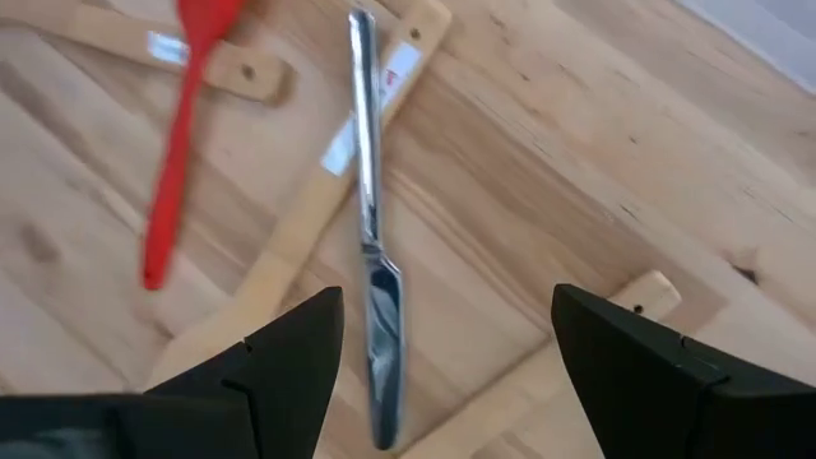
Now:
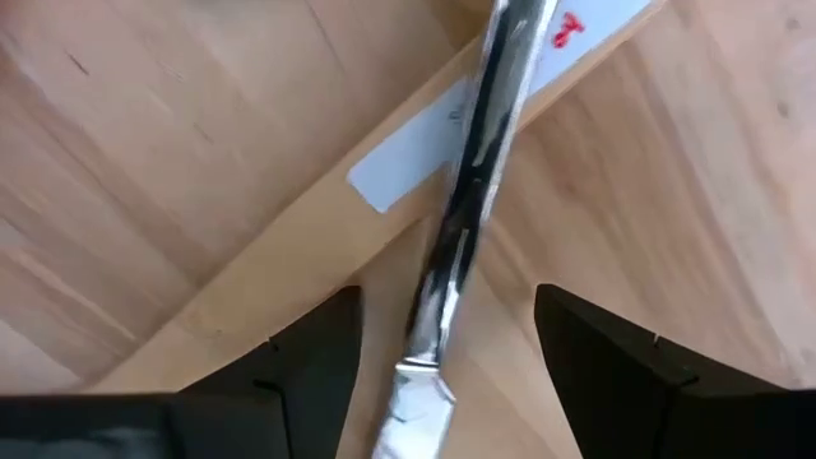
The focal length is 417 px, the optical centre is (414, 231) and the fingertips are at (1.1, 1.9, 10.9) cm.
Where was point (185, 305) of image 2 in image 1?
[266, 243]
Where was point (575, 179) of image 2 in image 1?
[431, 141]
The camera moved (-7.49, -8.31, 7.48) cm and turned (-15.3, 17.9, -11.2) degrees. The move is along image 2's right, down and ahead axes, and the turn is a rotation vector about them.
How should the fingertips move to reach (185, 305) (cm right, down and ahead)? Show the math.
Same point in image 1: (266, 243)
Lens distortion: small
Without the rotation = (266, 243) rotated by (15.3, -17.9, 11.2) degrees = (97, 69)
Disparity in y = 69 - 305 = -236 px
Pixels from centre = 69 - 231 = -162 px
Depth = (focal length * move down - pixels from centre * move ahead) / disparity = (417 * (-8.31) - (-162) * 7.48) / (-236) = (-3465.27 - (-1211.76)) / (-236) = -2253.51 / (-236) = 9.5 cm
Right of the camera = (x - centre x) * depth / focal length = (185 - 414) * 9.5 / 417 = -5.2 cm
Down from the camera = (y - centre y) * depth / focal length = (305 - 231) * 9.5 / 417 = 1.7 cm
From the fingertips = (right, down, depth) - fingertips = (-5.2, 1.7, 9.5) - (1.1, 1.9, 10.9) = (-6.3, -0.2, -1.4) cm
Is that point where the fingertips would close? no
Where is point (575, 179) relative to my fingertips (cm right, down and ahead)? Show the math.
Same point in image 1: (431, 141)
Lens distortion: small
Without the rotation = (431, 141) rotated by (15.3, -17.9, 11.2) degrees = (325, 1)
Disparity in x = 325 - 575 = -250 px
Pixels from centre = 325 - 414 = -89 px
Depth = (focal length * move right - pixels from centre * move ahead) / disparity = (417 * (-7.49) - (-89) * 7.48) / (-250) = (-3123.33 - (-665.72)) / (-250) = -2457.61 / (-250) = 9.8 cm
Right of the camera = (x - centre x) * depth / focal length = (575 - 414) * 9.8 / 417 = 3.8 cm
Down from the camera = (y - centre y) * depth / focal length = (179 - 231) * 9.8 / 417 = -1.2 cm
From the fingertips = (right, down, depth) - fingertips = (3.8, -1.2, 9.8) - (1.1, 1.9, 10.9) = (2.7, -3.1, -1.1) cm
Is that point where the fingertips would close? no
